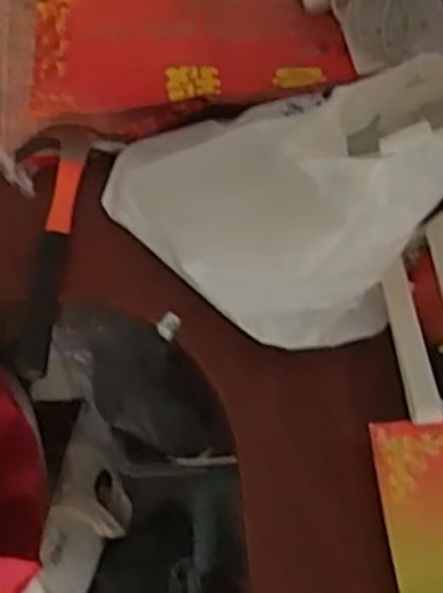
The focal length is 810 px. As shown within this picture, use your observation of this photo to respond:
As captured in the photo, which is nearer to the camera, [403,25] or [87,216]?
[87,216]

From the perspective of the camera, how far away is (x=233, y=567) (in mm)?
1010

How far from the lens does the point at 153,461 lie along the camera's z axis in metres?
1.170

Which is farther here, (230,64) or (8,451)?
(8,451)

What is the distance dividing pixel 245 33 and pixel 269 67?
42mm

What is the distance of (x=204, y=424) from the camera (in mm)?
1204

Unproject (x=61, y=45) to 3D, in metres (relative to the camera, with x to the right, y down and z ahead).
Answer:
(-0.162, -0.255, 0.797)

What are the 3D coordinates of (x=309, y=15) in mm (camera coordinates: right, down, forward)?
(88, -282, 804)

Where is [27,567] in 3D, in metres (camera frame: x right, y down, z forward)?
(-0.201, 0.278, 0.836)

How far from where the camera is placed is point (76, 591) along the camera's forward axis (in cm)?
117.0

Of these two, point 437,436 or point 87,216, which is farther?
point 87,216

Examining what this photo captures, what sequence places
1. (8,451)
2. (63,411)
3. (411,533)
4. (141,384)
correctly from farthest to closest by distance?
1. (63,411)
2. (141,384)
3. (8,451)
4. (411,533)

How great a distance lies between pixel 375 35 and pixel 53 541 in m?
0.727

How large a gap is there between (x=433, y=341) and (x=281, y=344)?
120 millimetres

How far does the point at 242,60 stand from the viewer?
0.813m

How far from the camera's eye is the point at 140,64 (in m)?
0.807

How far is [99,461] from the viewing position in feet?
3.727

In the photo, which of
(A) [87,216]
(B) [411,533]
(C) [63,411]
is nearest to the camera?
(B) [411,533]

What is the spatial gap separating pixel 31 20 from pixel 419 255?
44.4 cm

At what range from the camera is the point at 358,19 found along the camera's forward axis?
2.604 feet

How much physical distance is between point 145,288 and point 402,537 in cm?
27.7

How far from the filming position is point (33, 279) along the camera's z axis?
2.283 ft

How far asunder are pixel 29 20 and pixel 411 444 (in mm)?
538
